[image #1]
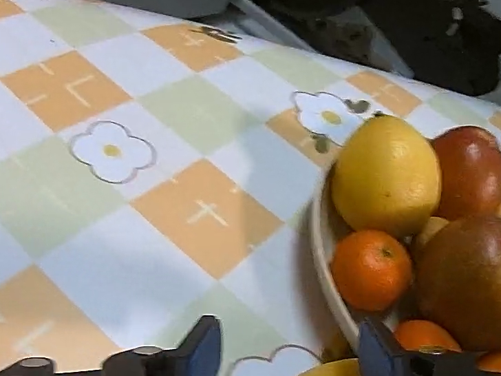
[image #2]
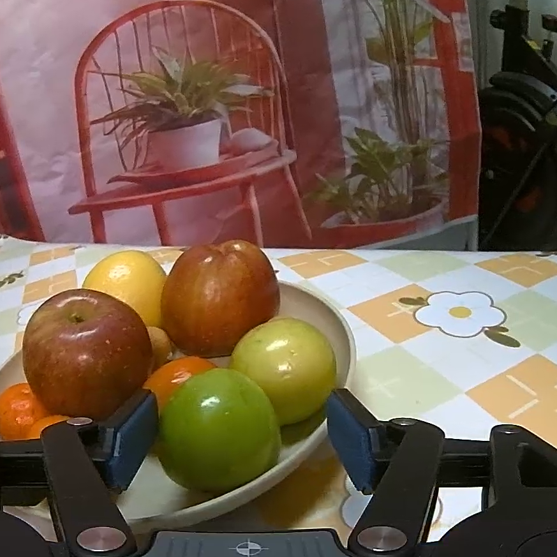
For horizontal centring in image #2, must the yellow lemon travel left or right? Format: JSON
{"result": "right"}

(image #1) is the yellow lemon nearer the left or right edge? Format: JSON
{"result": "right"}

